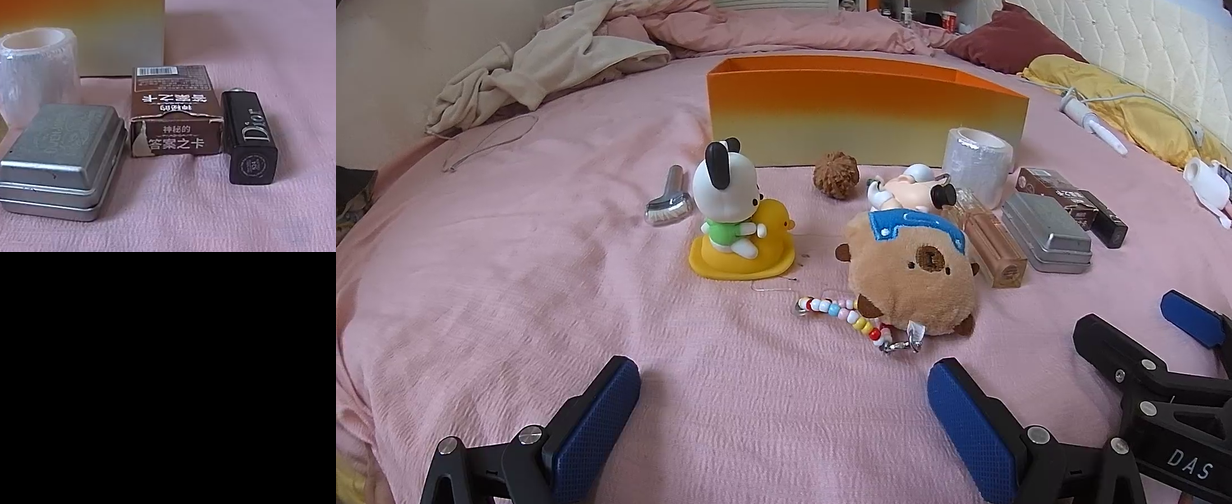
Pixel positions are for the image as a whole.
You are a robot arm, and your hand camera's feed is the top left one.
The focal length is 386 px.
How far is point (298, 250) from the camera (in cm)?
11.8
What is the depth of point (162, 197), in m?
0.14
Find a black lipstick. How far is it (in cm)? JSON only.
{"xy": [250, 136], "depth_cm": 14.5}
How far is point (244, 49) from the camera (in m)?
0.25
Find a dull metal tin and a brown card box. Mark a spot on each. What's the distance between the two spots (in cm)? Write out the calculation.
Dull metal tin: pixel (59, 163), depth ≈ 12.8 cm
Brown card box: pixel (174, 110), depth ≈ 15.9 cm
Difference in the image plane ≈ 4.8 cm
Depth difference = 15.9 − 12.8 = 3.1 cm
Straight-line distance = √(difference in the image plane² + depth difference²) = √(4.8² + 3.1²) = 5.7 cm
